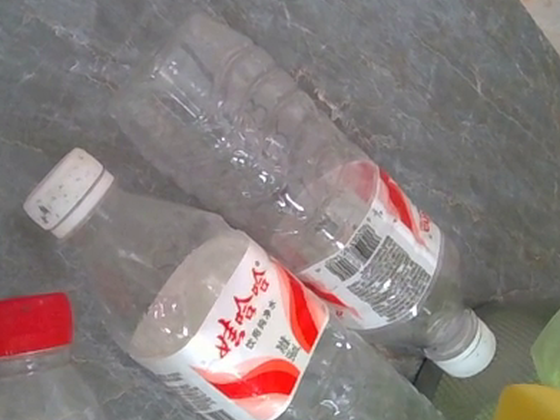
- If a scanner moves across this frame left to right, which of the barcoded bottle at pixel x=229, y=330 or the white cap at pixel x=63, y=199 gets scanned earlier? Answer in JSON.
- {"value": "the white cap"}
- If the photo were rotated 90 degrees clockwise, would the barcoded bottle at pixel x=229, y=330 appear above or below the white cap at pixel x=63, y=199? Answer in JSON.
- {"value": "below"}
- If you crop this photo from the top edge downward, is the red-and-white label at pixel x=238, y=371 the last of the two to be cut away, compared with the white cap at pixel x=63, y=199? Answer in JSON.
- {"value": "yes"}
